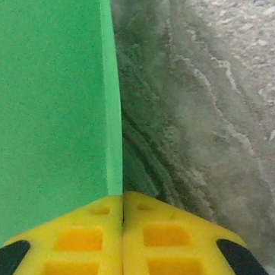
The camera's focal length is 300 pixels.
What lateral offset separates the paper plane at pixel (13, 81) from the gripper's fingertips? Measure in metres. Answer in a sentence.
In the left-right direction, the paper plane at pixel (13, 81) is displaced from the claw by 0.034 metres to the left.

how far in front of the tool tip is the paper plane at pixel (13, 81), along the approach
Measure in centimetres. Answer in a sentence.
Projected onto the approach axis, the distance from the fingertips to the paper plane at pixel (13, 81) comes to 1.7 centimetres.

